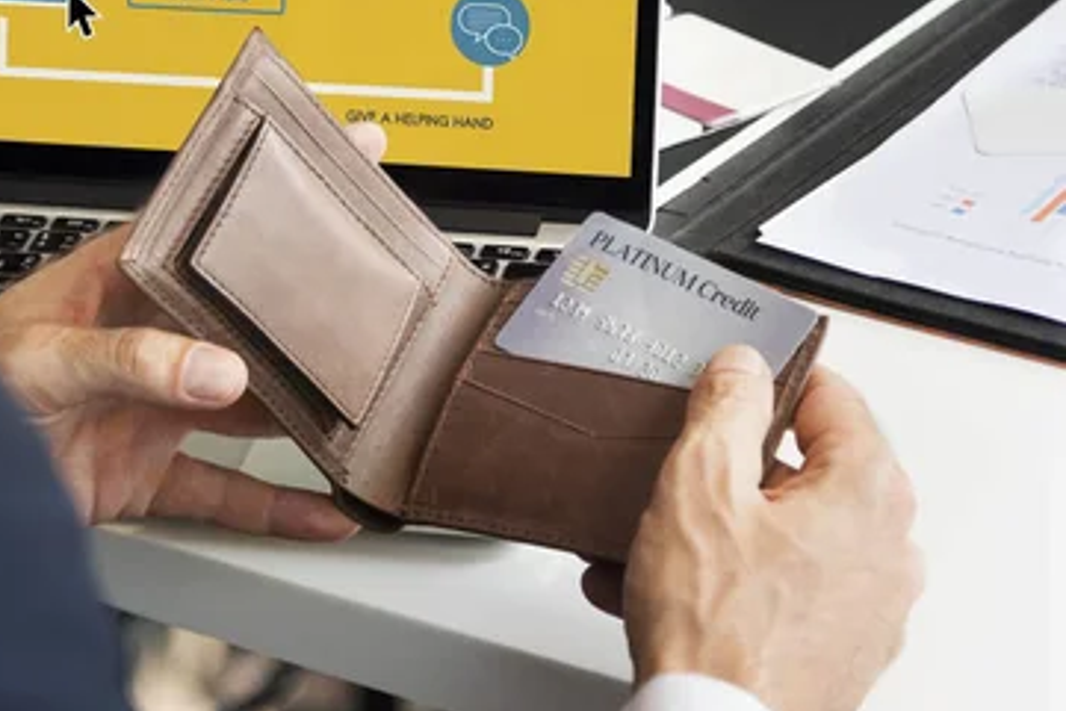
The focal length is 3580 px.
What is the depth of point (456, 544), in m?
1.05
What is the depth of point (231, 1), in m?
1.18
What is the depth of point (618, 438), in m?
1.02
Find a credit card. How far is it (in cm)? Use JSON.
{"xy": [648, 311], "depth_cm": 105.0}
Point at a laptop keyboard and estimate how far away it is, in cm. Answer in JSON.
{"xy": [28, 243], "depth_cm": 116.8}
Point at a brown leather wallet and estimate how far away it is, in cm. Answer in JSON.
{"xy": [394, 334], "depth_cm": 105.2}
